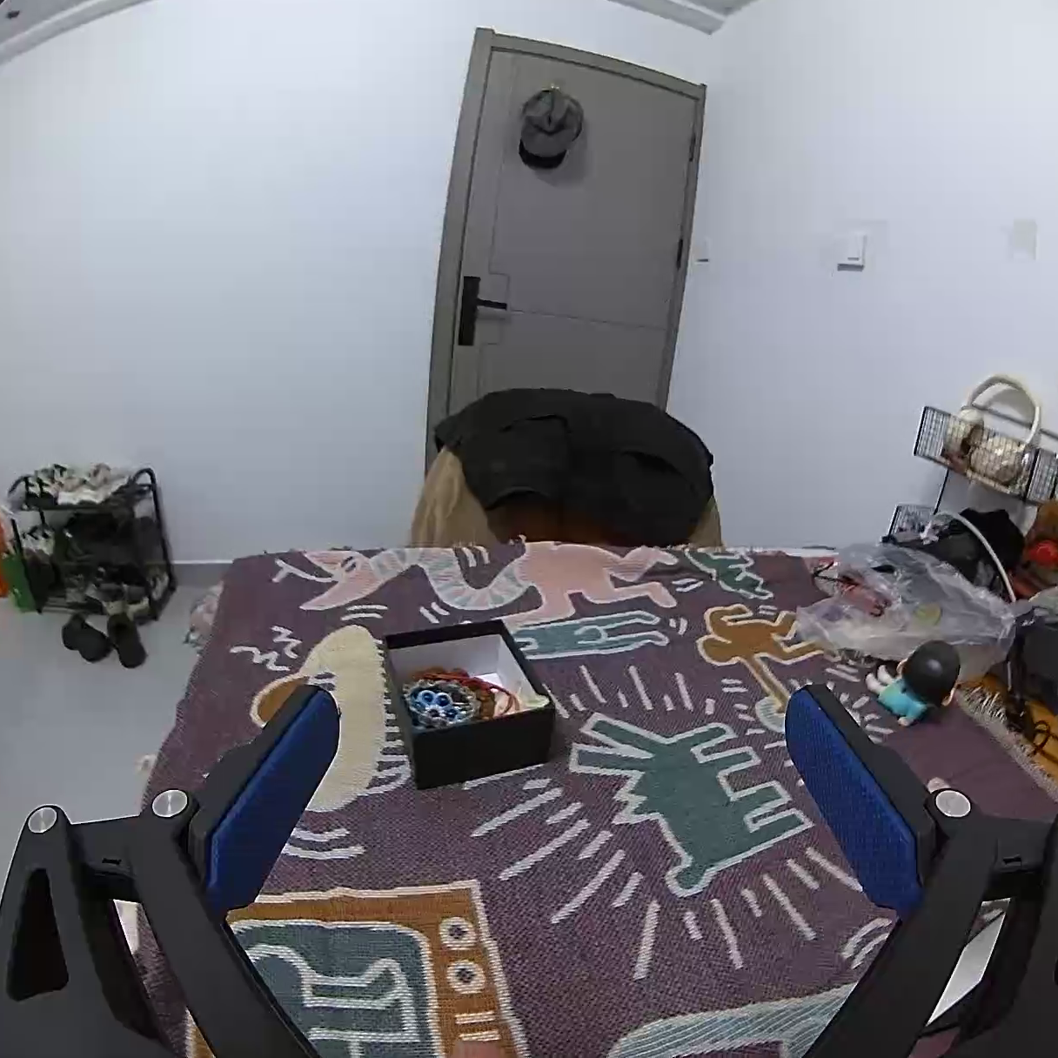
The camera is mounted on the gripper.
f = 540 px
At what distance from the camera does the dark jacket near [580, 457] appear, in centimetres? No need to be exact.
approximately 90 centimetres
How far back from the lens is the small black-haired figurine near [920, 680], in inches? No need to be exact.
approximately 16 inches
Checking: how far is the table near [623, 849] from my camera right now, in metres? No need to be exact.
approximately 0.31 metres
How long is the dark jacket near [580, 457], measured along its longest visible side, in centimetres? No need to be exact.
approximately 49 centimetres
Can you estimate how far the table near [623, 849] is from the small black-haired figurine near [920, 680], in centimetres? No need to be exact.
approximately 33 centimetres
